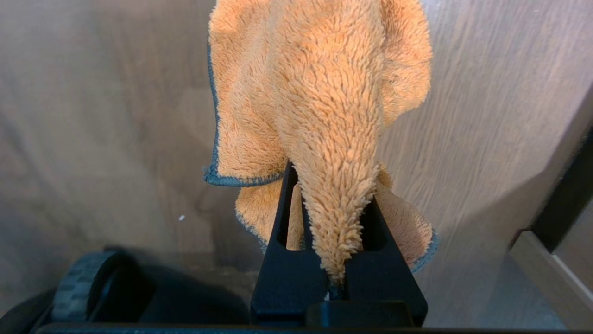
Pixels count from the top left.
Question: How far is the surface at 415,159 from where the picture was taken, in millimetres? A rough figure will do.
Answer: 447 mm

Question: How far is the surface at 119,107 from where the picture was taken, in millimetres? A rough figure will do.
Answer: 397 mm

Question: How far is the surface at 578,304 from where the picture was taken, in millimetres? A rough figure will do.
Answer: 399 mm

